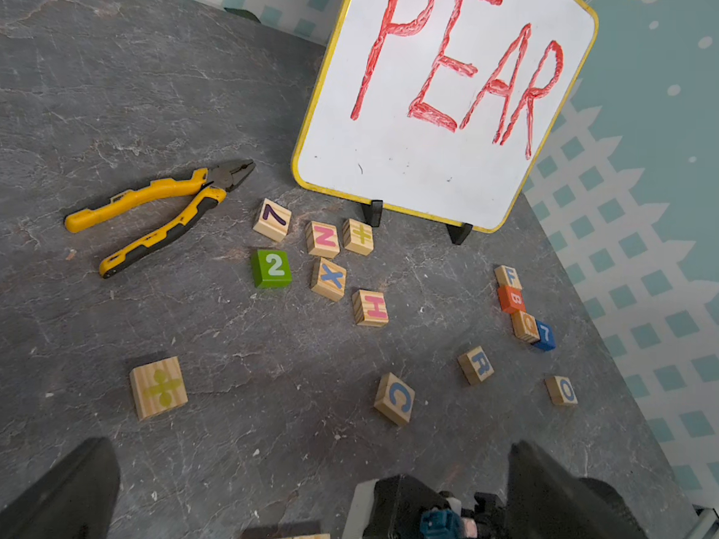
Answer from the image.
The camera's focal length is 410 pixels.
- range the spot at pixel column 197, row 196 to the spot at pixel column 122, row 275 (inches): 3
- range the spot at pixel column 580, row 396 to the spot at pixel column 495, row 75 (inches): 16
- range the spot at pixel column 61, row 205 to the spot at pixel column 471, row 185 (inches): 18
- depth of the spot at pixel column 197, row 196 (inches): 13
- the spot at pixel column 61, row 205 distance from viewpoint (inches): 11
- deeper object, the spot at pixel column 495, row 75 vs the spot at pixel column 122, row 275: spot at pixel column 495, row 75
